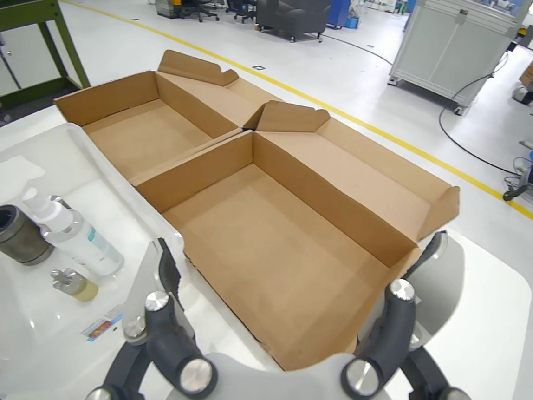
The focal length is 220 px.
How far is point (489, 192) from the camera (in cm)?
147.0
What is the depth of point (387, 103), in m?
2.180
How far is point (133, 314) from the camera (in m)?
0.082
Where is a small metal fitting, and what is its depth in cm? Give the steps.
Position in the image: (74, 284)
Opposite edges: (51, 272), (95, 296)
Size in pixels = sqrt((95 - 51)**2 + (296 - 272)**2) = 50 px
Real size ~ 5.7 cm
Distance = focal length * real size / size in pixels = 220 * 5.7 / 50 = 25.1 cm
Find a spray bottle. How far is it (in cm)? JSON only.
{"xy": [84, 244], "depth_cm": 23.5}
